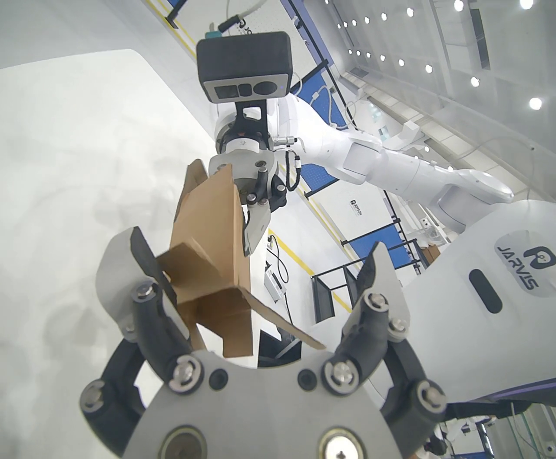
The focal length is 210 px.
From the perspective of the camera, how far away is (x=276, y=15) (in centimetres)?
209.7

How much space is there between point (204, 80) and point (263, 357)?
0.811m

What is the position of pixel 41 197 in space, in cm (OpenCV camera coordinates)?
(-26.6, -4.2, 22.9)

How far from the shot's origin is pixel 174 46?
6.801 ft

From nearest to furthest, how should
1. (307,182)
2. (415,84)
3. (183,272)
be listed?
(183,272), (307,182), (415,84)

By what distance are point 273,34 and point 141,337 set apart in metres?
0.189

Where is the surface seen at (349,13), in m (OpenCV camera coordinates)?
(1.936, -5.101, 4.416)

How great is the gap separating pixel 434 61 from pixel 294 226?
4599mm

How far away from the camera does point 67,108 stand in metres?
0.291

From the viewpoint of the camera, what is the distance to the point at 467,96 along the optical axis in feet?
11.763

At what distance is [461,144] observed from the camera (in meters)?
3.954

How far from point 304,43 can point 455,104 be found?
154.42 inches

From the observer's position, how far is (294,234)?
251.9 cm

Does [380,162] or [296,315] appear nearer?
[380,162]

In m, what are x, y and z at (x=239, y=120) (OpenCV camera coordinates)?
(-0.029, -0.126, 0.230)

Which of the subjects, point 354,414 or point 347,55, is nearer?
point 354,414

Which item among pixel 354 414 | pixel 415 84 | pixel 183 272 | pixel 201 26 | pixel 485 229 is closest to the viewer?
pixel 354 414

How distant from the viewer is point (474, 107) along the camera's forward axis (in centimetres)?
357.6

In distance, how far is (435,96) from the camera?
14.197 feet

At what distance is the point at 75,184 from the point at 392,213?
13.815 feet

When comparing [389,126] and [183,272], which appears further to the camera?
[389,126]

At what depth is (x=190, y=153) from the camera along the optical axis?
0.507m

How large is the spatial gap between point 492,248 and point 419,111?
619.2 centimetres
